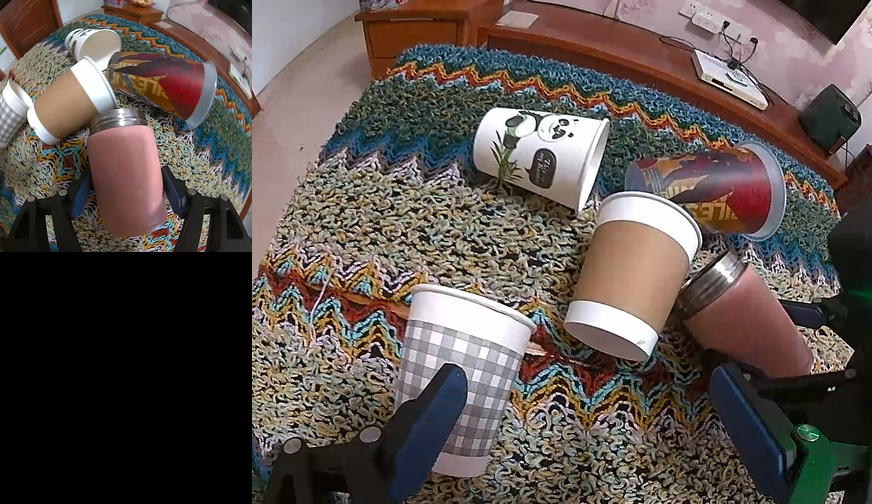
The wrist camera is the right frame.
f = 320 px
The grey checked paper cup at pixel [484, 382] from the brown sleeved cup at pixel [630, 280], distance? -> 0.088 m
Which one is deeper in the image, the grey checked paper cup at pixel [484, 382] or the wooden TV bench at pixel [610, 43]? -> the wooden TV bench
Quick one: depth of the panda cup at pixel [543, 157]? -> 0.198 m
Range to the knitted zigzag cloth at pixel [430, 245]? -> 0.210 m
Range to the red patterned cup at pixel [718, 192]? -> 0.203 m
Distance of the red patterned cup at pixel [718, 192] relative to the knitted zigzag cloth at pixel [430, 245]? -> 0.207 m
